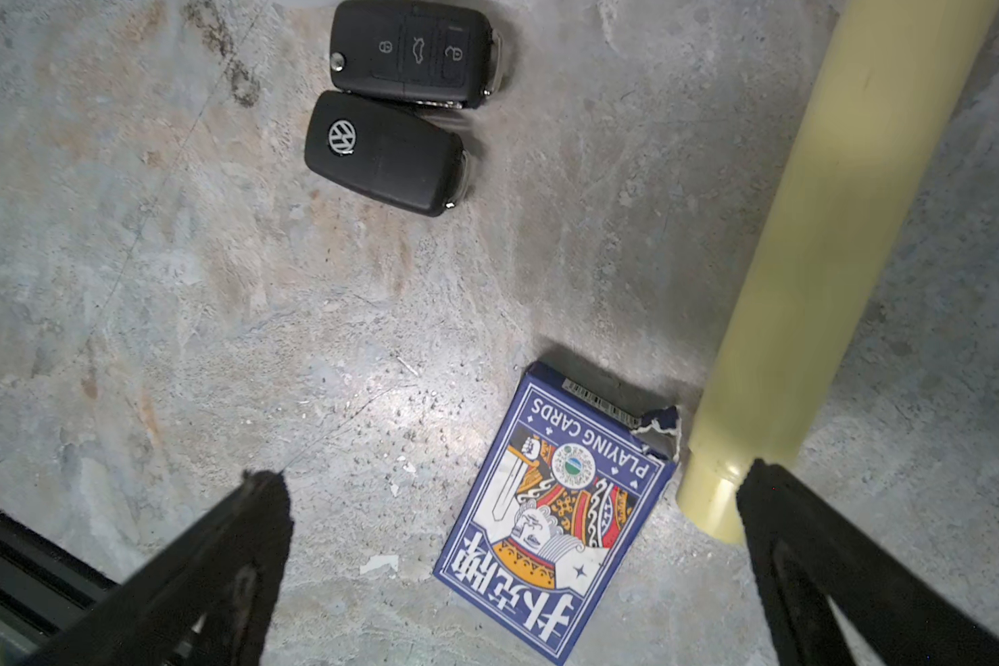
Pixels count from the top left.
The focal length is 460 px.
Gripper needs to go left or right to reach the playing-card pack? Reply in plain English. Going by the photo, right.
Let me know the depth of the playing-card pack. Reply in plain English. About 0.167 m.
